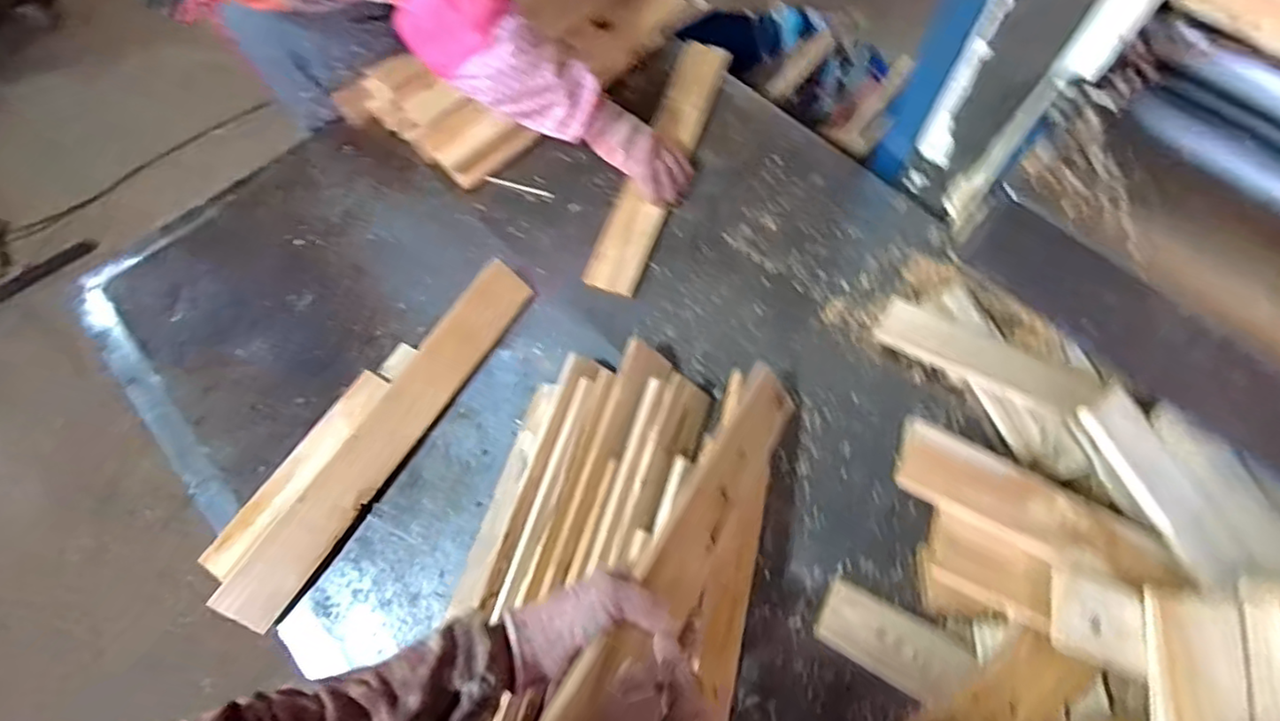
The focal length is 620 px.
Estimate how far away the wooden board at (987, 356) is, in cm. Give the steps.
Endpoints: (878, 316), (1092, 401)
Actual span ≈ 29.7 cm
Apparent span = sqrt((1092 - 878)^2 + (401 - 316)^2) = 230 px
Distance from the camera = focal length * actual span / apparent span = 620 * 29.7 / 230 = 80.1 cm
